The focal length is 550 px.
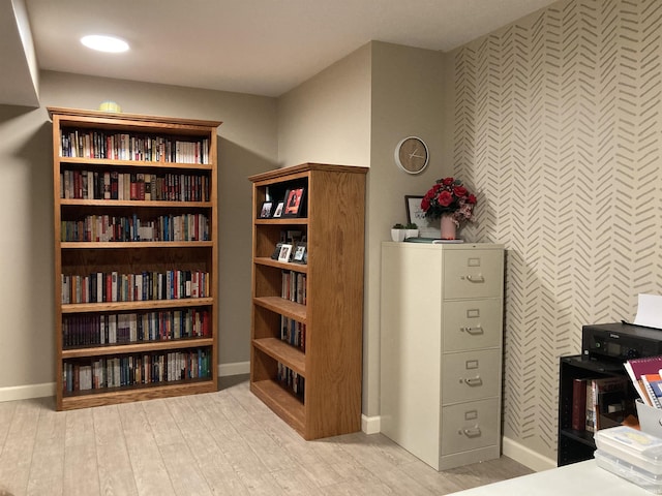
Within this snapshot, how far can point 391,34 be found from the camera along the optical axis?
10.8 feet

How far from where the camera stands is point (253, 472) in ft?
9.59

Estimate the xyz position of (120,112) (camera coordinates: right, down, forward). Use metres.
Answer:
(-1.55, -1.00, 4.07)

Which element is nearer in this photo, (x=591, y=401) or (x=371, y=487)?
(x=591, y=401)

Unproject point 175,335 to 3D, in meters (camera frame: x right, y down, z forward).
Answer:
(-1.24, 0.69, 4.39)

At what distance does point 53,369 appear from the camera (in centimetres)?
420

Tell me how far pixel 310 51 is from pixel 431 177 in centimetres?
114

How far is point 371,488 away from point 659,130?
2.11m

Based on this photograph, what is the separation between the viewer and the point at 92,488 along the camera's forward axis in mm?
2742

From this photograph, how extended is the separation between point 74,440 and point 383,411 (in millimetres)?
1877

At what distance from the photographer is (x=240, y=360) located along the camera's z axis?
4855 mm

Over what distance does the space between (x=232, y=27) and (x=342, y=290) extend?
66.5 inches

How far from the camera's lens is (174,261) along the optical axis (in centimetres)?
454

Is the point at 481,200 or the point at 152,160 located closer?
the point at 481,200

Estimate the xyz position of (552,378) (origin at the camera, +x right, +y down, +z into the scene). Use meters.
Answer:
(1.15, 0.68, 2.86)

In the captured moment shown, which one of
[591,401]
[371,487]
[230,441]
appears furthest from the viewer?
[230,441]

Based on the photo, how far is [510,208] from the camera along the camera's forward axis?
3121mm

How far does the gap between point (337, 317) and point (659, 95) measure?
6.65ft

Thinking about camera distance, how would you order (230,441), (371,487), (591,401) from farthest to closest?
1. (230,441)
2. (371,487)
3. (591,401)

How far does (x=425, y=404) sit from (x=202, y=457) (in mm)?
1285

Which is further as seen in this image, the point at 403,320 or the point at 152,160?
the point at 152,160

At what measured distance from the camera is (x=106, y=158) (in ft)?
13.4

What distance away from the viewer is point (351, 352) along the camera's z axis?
346 centimetres
